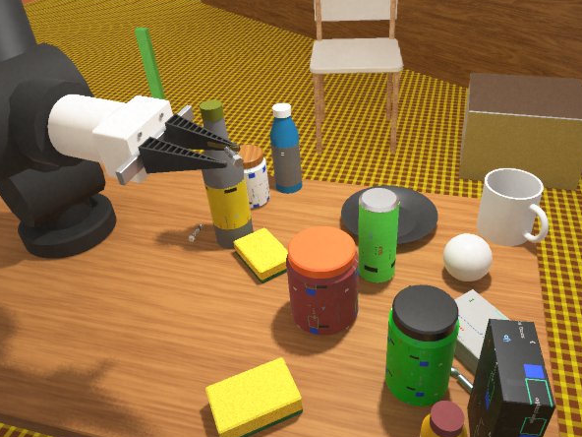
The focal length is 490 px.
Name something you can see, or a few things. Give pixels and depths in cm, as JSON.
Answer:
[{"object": "bottle", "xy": [285, 151], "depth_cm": 84.2}, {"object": "ball", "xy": [467, 257], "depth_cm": 64.8}, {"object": "sponge", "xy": [254, 401], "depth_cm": 53.9}, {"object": "mug", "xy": [509, 213], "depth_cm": 70.4}]

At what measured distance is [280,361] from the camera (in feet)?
1.889

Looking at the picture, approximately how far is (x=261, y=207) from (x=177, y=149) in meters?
0.435

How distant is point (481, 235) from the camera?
2.504ft

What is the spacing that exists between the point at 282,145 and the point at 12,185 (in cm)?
40.1

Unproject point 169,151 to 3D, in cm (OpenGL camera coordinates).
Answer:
(-10.5, 5.9, -43.8)

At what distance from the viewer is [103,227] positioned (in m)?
0.819

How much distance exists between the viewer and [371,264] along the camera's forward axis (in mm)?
677

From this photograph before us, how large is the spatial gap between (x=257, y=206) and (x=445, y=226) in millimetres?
320

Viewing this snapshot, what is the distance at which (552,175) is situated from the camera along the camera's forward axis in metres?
2.127

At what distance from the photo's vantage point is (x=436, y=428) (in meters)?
0.437

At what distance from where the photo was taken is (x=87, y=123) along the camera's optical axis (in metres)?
0.455

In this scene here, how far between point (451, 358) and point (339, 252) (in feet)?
0.563

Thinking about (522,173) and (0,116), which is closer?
(0,116)

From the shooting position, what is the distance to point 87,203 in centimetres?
82.3

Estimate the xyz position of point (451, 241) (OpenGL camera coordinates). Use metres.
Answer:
(0.224, -0.032, -0.675)
